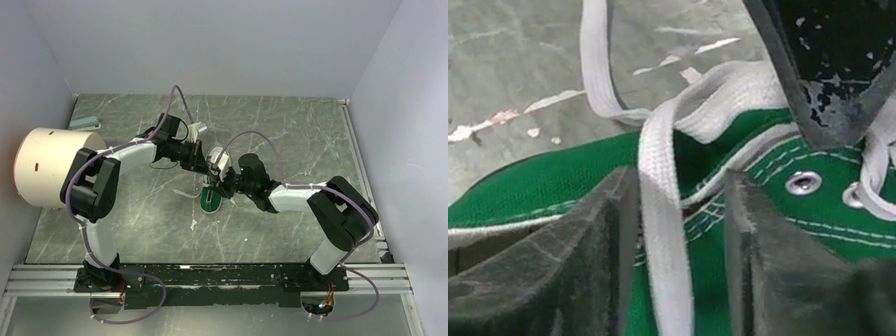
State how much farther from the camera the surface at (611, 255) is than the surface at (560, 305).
0.023 m.
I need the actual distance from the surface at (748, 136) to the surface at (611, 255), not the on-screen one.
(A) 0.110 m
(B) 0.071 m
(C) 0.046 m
B
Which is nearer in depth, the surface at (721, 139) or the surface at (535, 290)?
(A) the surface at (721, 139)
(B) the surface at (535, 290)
B
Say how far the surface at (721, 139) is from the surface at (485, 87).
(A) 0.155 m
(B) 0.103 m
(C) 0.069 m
B
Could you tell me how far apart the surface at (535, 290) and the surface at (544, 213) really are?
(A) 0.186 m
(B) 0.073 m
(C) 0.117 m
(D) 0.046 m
B
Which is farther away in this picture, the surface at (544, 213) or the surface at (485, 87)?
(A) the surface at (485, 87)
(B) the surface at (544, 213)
A
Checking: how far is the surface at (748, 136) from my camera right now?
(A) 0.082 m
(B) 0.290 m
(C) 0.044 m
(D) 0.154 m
D
